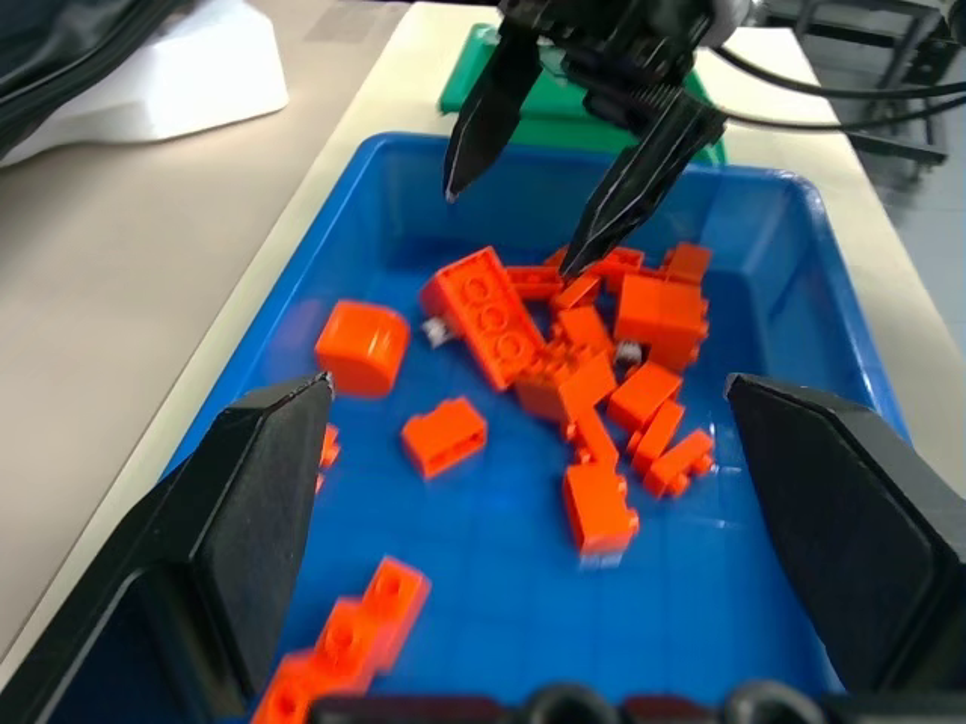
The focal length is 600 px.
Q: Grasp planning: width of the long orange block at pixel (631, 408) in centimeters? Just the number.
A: 1.9
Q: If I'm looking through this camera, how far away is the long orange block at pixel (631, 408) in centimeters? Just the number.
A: 24.6
